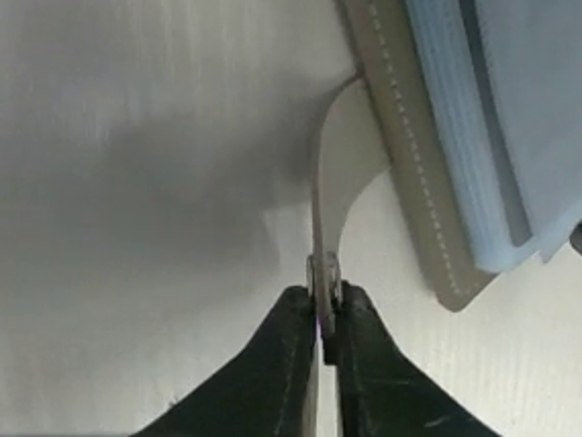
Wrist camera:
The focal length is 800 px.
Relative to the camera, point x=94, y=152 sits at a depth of 13.0 centimeters.
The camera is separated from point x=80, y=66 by 12.4 centimeters.
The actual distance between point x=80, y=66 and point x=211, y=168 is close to 3.0 centimeters.
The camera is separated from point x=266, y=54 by 14.1 centimeters.
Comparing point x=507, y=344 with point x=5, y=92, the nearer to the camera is point x=5, y=92.
